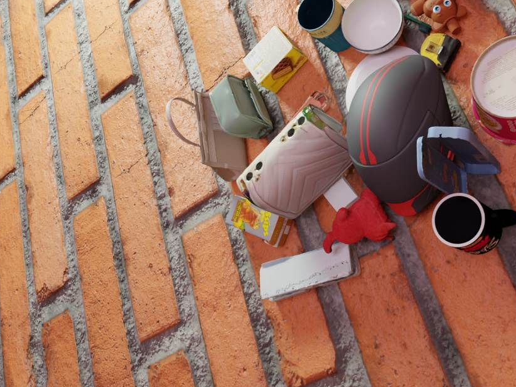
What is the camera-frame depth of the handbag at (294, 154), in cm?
103.4
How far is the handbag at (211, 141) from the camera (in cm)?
116.6
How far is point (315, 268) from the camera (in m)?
1.026
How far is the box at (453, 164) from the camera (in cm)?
85.8
